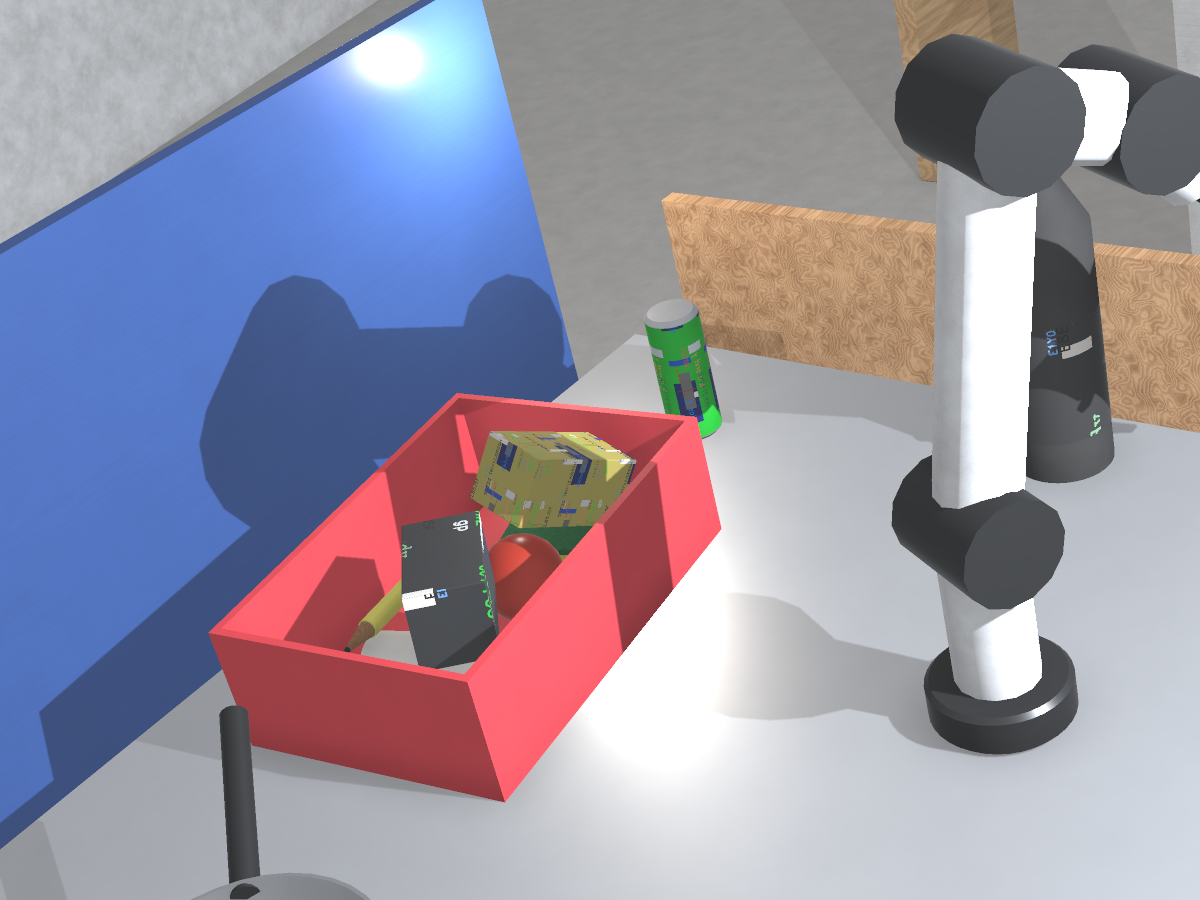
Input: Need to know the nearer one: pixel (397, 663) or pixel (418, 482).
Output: pixel (397, 663)
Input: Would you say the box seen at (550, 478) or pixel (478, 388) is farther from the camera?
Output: pixel (478, 388)
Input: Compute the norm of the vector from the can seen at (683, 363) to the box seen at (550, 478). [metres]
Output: 0.26
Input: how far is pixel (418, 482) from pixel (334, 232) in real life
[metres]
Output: 0.29
